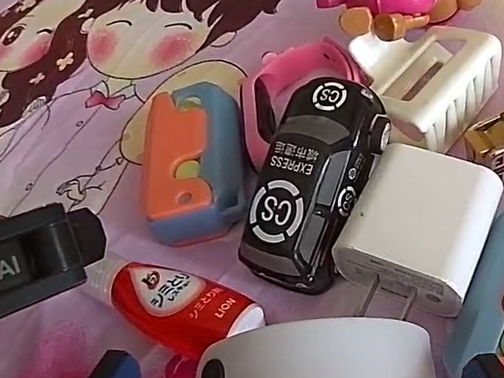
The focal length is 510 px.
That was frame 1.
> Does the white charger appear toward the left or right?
Right
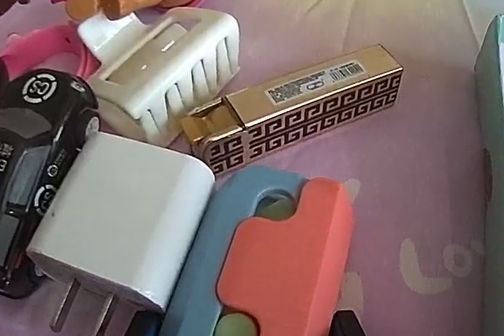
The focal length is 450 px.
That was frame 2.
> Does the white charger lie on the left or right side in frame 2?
Left
